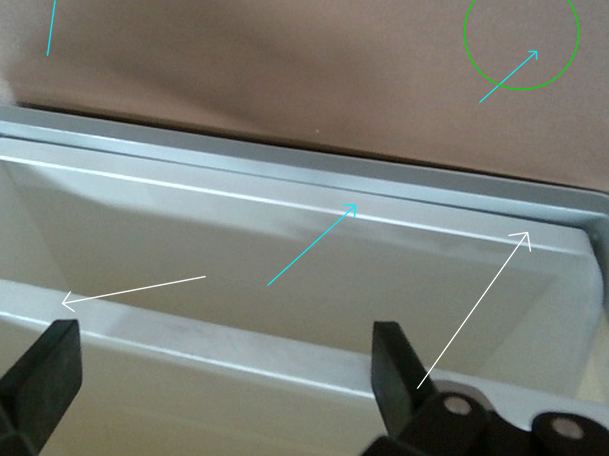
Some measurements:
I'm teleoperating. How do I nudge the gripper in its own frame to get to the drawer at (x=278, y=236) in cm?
2.0 centimeters to the right; 2.6 centimeters up; 5.2 centimeters forward
